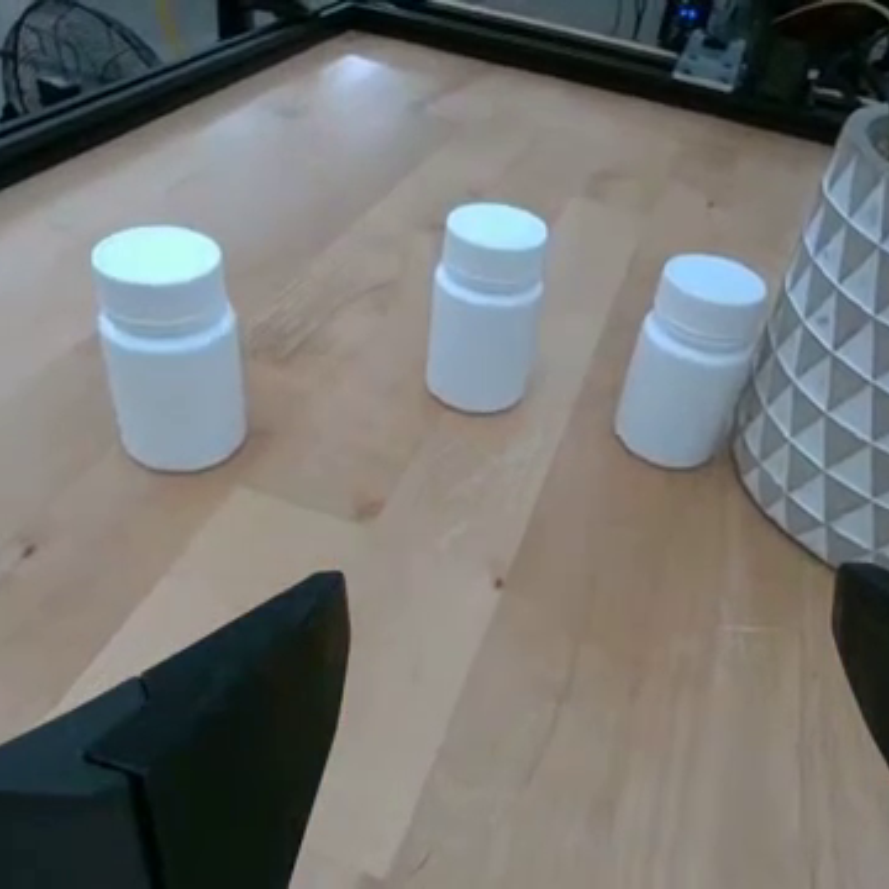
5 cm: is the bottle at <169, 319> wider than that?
no
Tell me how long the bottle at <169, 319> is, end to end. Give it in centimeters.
7.7
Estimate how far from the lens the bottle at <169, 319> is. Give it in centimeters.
22.8
